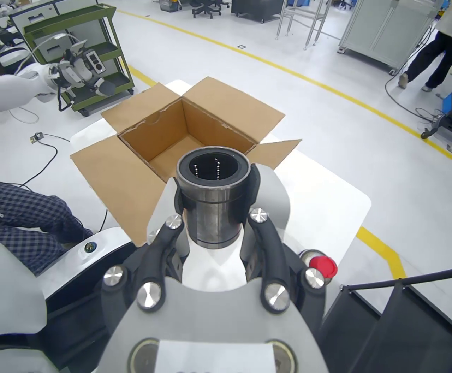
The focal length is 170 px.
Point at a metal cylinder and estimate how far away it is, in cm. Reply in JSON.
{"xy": [212, 212], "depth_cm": 10.8}
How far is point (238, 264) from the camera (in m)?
0.43
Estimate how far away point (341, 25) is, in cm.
329.7
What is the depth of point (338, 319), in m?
0.78
